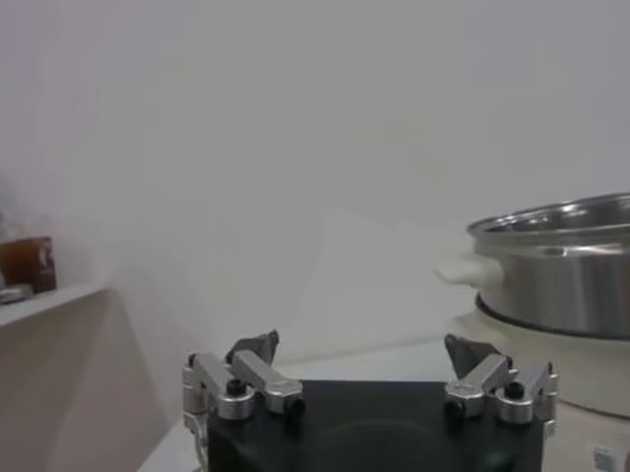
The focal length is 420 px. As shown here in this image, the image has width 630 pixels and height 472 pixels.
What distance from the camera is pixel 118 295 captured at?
807mm

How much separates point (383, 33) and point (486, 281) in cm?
55.8

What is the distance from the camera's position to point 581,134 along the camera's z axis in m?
0.701

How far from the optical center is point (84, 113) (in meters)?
0.793

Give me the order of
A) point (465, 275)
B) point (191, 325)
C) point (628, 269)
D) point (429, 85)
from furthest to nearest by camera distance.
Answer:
point (191, 325)
point (429, 85)
point (465, 275)
point (628, 269)

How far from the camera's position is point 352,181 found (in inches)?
29.56

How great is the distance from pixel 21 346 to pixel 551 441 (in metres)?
0.905

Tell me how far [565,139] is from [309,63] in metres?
0.464

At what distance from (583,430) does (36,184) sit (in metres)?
0.906

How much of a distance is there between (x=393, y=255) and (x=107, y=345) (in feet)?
1.836

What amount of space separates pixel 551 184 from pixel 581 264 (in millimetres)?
515

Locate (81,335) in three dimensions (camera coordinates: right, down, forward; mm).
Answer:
(-437, 187, 820)

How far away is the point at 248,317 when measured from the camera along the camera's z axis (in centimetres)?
78.3

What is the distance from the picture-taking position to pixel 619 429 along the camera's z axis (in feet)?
0.865

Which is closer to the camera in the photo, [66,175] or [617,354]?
[617,354]

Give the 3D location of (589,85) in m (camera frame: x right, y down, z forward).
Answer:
(0.474, -0.260, 0.696)

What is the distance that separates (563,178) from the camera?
70.8cm

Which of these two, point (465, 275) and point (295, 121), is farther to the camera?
point (295, 121)

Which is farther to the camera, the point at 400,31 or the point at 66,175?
the point at 66,175

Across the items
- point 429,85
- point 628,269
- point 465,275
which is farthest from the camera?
point 429,85

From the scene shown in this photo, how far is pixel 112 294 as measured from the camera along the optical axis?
0.808 m

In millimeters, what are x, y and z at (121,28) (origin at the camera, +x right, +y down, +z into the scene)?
(-342, -367, 778)

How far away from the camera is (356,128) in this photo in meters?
0.745
